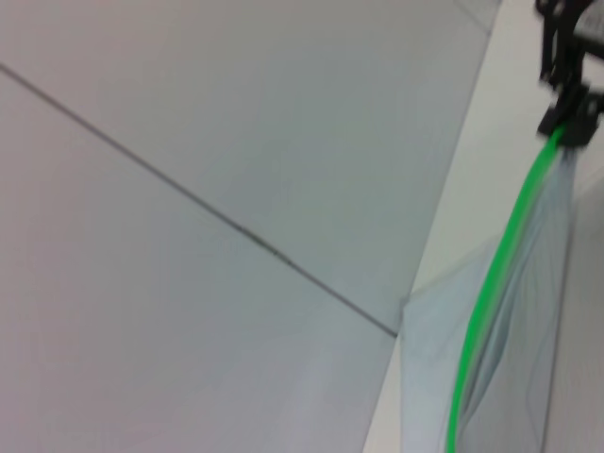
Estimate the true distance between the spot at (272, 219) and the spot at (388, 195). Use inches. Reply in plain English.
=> The distance of the spot at (272, 219) from the spot at (388, 195) is about 5.1 inches.
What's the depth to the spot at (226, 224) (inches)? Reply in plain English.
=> The distance from the camera to the spot at (226, 224) is 17.0 inches.
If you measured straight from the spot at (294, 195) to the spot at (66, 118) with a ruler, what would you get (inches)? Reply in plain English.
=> The estimated distance from the spot at (66, 118) to the spot at (294, 195) is 7.2 inches.
